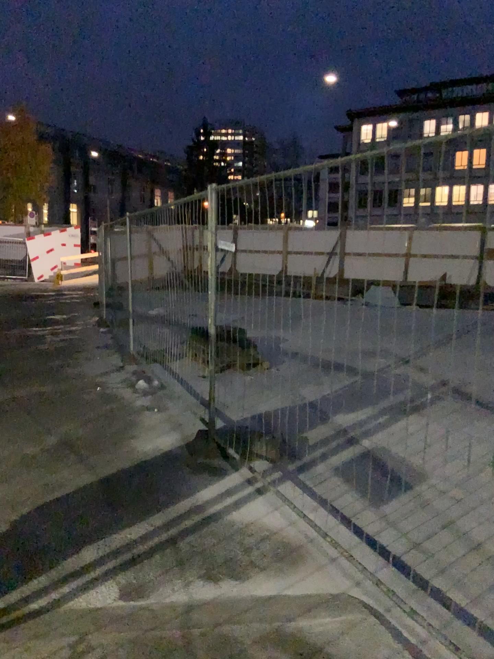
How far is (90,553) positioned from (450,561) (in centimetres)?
179

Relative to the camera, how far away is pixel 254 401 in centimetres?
340

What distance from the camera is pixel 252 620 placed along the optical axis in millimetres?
2230

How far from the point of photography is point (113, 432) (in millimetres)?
4402

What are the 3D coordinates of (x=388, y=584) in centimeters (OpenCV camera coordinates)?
(64, 118, 247)

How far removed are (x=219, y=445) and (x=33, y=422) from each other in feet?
5.68

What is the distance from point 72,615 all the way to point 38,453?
6.32 feet

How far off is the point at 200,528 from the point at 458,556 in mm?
1340

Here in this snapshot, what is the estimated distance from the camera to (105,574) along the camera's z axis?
101 inches

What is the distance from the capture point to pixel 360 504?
10.9 ft

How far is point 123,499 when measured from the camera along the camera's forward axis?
3.31 m

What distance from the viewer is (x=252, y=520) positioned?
3.08 meters

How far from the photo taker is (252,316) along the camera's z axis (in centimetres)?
341

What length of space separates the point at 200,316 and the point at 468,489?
7.79 feet

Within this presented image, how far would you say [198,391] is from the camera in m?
4.44

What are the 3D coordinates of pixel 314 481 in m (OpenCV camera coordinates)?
(0.44, 1.04, 3.58)

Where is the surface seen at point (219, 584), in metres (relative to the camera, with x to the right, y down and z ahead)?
(-0.12, 1.19, 2.49)
